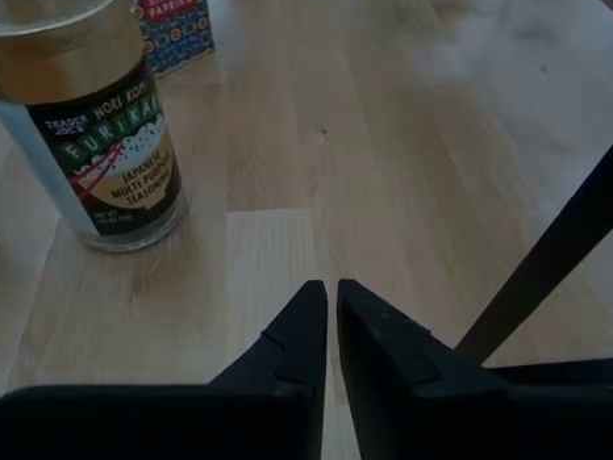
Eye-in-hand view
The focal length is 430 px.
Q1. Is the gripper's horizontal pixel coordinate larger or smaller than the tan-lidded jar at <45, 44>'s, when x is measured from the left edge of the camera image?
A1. Larger.

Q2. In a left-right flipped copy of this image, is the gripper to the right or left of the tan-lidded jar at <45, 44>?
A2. Left.

